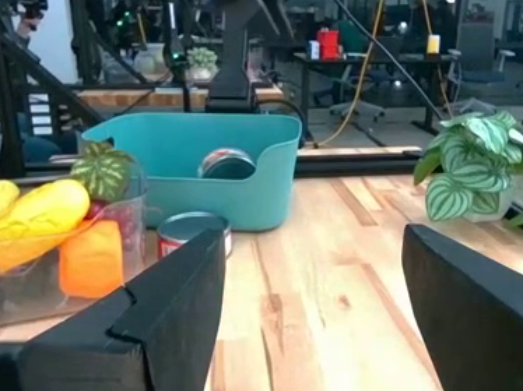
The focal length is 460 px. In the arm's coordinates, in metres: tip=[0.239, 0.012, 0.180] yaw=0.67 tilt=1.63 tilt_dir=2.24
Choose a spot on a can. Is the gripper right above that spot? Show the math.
Can: at (185, 225)
Going straight down, the gripper lands: below the picture
Offset right in the picture ≈ -0.127 m
Offset up in the picture ≈ 0.392 m
Picture right, in the arm's axes = (cos(yaw), sin(yaw)) = (cos(0.67), sin(0.67)) = (0.784, 0.621)
Picture up, in the arm's axes = (-sin(yaw), cos(yaw)) = (-0.621, 0.784)
Move = offset right × picture right + offset up × picture up = -0.127 × (0.784, 0.621) + 0.392 × (-0.621, 0.784) = (-0.343, 0.228) m
Goal = tip + move = (0.239, 0.012) + (-0.343, 0.228) = (-0.104, 0.240) m
Distance to move = √((-0.343)² + 0.228²) = 0.412 m
Lined up (within 0.02 m)? 0.412 ≥ 0.02, so no
